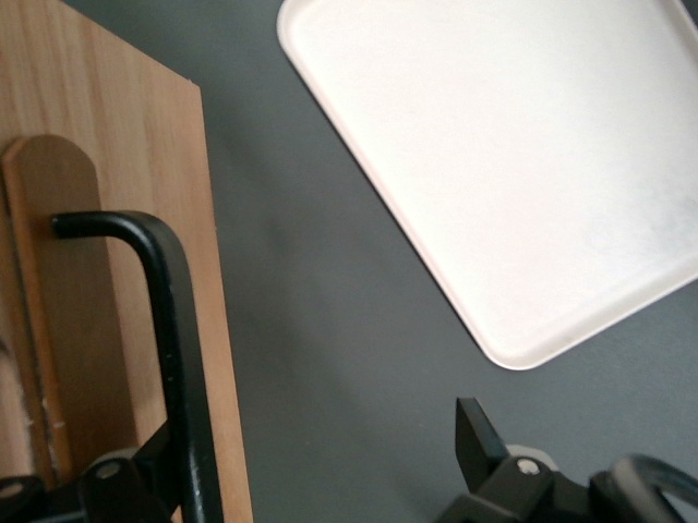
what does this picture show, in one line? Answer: A wrist-camera view of a wooden object with a black handle and a white tray on a grey surface, with black gripper parts at the bottom.
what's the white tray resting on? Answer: The white tray is on a plain dark grey surface.
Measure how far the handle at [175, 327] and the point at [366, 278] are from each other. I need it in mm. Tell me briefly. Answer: It comes to 281mm.
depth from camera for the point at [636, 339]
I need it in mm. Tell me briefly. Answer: It's about 367mm away.
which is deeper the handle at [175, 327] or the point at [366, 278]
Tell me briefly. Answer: The point at [366, 278], by depth.
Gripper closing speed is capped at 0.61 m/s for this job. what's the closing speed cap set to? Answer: 0.61 m/s
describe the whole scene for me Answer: A white, shallow tray with rounded corners sits at the upper right on a dark grey surface. On the left is a light wooden object with a curved black handle on a darker wood piece. Black gripper parts with screws show along the bottom edge.
